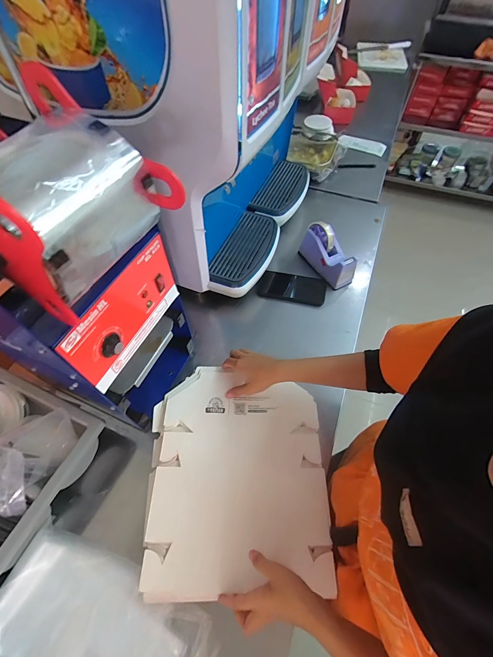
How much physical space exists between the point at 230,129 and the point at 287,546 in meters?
0.61

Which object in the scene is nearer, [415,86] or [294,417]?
[294,417]

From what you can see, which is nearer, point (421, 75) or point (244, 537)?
point (244, 537)

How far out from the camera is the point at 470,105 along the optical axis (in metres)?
1.98

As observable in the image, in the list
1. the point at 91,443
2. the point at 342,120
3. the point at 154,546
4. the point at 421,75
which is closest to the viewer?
the point at 154,546

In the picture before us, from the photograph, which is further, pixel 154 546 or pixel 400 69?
pixel 400 69

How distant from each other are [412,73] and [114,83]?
2.30 metres

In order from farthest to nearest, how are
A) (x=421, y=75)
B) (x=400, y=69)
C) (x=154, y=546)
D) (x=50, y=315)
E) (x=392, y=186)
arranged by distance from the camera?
1. (x=392, y=186)
2. (x=421, y=75)
3. (x=400, y=69)
4. (x=154, y=546)
5. (x=50, y=315)

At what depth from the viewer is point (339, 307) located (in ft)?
2.44

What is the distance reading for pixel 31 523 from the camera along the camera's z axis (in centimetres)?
48.2

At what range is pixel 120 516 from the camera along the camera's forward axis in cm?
52.2

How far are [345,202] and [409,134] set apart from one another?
1808 millimetres

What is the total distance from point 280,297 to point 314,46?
1.605 feet

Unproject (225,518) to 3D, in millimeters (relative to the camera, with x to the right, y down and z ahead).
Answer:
(-35, 315, 500)

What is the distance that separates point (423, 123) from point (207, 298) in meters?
2.31

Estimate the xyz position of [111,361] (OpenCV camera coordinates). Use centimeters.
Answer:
(-17.6, 4.4, 39.5)

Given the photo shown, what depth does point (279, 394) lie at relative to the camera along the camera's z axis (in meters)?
0.61

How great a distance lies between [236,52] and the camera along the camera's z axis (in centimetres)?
32.7

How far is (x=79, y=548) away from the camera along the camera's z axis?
1.581 feet

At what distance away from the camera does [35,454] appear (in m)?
0.54

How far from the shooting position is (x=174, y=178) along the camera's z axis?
0.924ft

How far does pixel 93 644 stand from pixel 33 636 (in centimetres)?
8.3

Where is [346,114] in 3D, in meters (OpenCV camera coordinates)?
(0.400, -0.858, 1.211)
